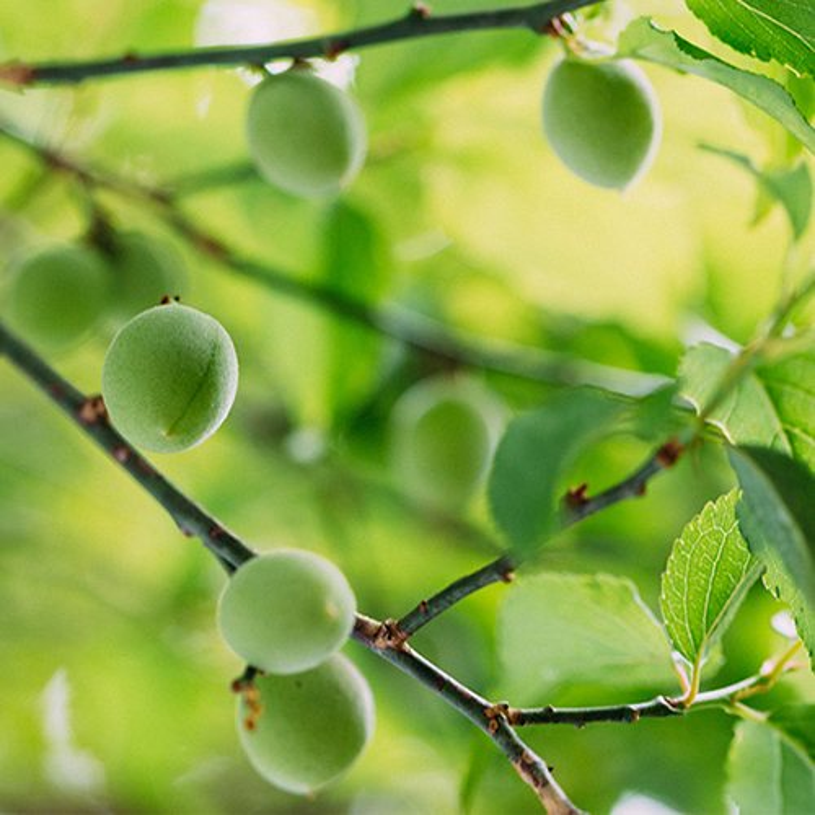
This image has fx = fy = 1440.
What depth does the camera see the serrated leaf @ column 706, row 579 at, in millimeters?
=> Estimated at 299 millimeters.
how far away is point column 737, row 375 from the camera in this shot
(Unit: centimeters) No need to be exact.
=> 30 centimeters.
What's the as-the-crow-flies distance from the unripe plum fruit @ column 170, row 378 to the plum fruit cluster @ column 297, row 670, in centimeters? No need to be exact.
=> Approximately 6 centimeters.
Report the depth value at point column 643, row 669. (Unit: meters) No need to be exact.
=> Roughly 0.33 meters from the viewpoint.
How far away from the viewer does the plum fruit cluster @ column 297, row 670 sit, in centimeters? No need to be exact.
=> 29 centimeters.
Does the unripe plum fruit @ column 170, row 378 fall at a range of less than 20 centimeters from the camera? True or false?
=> false
